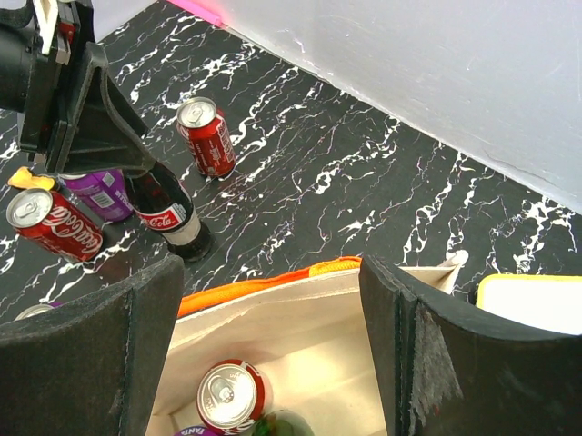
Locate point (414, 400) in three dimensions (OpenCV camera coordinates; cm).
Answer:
(3.2, 4.6, 9.2)

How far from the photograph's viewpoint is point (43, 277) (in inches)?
19.79

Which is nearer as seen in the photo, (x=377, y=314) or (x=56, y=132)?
(x=377, y=314)

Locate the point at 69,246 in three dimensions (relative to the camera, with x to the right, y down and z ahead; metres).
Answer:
(-0.290, 0.033, 0.463)

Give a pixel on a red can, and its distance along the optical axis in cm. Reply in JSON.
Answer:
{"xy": [232, 395], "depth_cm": 32.5}

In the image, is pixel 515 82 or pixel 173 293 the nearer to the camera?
pixel 173 293

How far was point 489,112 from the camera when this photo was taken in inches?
19.87

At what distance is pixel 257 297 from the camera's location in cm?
23.0

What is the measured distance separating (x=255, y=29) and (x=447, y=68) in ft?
1.28

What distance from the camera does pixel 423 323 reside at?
86 millimetres

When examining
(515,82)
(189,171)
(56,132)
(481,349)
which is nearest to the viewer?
(481,349)

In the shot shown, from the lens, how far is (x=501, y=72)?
45.8 centimetres

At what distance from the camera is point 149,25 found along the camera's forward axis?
0.74 meters

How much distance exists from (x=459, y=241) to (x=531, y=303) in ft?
0.41

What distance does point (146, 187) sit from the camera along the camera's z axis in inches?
13.83

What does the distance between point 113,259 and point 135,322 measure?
463 millimetres

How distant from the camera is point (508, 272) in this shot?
0.48 metres

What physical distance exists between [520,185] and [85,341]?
2.020ft
